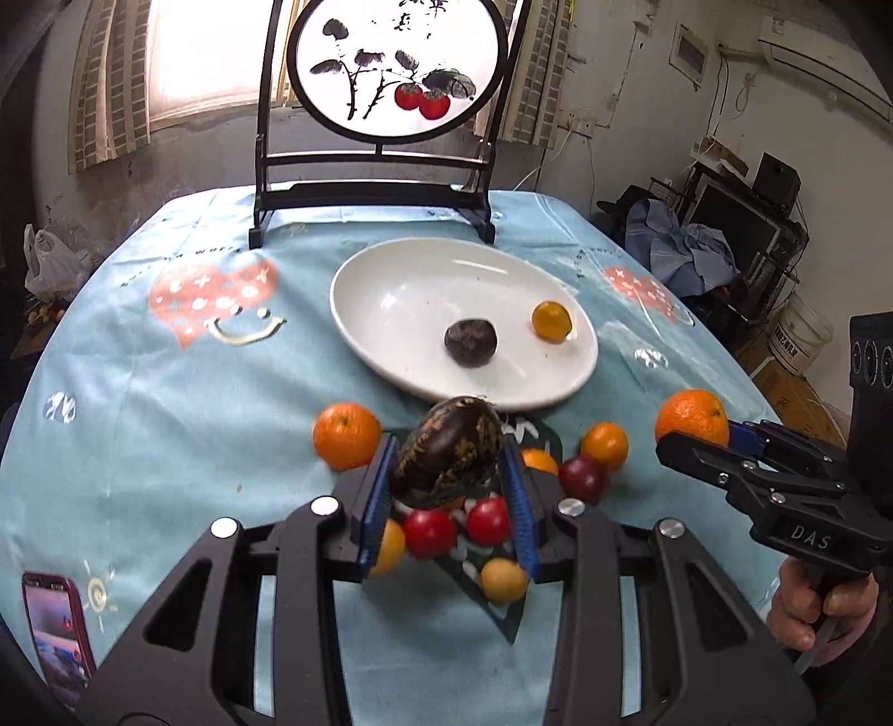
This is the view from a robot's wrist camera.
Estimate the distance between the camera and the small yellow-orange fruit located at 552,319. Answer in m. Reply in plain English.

The depth at the small yellow-orange fruit located at 552,319 is 0.323 m.

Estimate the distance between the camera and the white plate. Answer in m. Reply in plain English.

The depth at the white plate is 0.362 m.

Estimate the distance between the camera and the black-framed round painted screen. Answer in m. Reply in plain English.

The depth at the black-framed round painted screen is 0.342 m.

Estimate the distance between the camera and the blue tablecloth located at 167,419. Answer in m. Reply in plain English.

The depth at the blue tablecloth is 0.191 m.

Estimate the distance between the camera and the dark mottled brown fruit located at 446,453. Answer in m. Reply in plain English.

The depth at the dark mottled brown fruit located at 446,453 is 0.092 m.

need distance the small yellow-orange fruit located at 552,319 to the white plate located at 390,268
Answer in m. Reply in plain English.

The 3D distance between the small yellow-orange fruit located at 552,319 and the white plate comes to 0.179 m.

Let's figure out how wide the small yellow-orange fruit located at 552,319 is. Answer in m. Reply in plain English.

The small yellow-orange fruit located at 552,319 has a width of 0.044 m.

